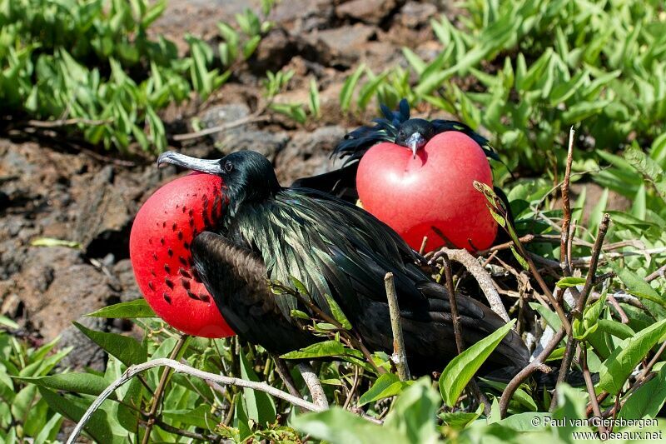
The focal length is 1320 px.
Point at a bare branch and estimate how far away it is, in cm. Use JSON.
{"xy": [582, 303], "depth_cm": 184.1}
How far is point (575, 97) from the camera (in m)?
3.337
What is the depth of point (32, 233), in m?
3.166
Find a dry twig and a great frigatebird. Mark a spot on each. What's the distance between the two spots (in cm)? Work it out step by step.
Dry twig: pixel (191, 373), depth ≈ 192.6 cm
Great frigatebird: pixel (323, 268), depth ≈ 223.4 cm
Difference in the image plane ≈ 23.7 cm
Depth difference = 223.4 - 192.6 = 30.8 cm
Distance = sqrt(difference in the image plane^2 + depth difference^2) = sqrt(23.7^2 + 30.8^2) = 38.9 cm
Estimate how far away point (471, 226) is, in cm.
234.6
